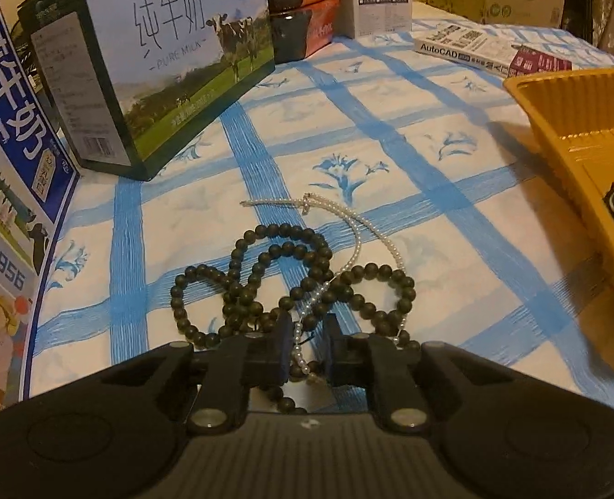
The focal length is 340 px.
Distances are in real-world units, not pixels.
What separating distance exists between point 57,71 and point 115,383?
29.0 cm

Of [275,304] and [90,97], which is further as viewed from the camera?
[90,97]

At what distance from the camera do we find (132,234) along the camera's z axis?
23.5 centimetres

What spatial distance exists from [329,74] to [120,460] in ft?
1.435

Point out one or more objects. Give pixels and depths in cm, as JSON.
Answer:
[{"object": "cow", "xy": [245, 40], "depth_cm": 34.2}]

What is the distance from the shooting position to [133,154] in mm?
256

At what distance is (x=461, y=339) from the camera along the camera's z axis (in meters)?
0.161

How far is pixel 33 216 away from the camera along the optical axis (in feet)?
0.693

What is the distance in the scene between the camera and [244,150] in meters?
0.289

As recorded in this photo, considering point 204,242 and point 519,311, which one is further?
point 204,242

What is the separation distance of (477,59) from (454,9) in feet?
1.655

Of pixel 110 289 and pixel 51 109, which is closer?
pixel 110 289

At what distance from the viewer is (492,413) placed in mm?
56

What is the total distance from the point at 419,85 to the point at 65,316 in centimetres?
42.2

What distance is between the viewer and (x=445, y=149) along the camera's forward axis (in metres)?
0.270

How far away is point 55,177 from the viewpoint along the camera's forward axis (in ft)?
0.835

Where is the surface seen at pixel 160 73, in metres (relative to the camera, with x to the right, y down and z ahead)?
(-0.128, -0.151, 0.246)

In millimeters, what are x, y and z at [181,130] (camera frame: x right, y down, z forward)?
(-120, -112, 296)
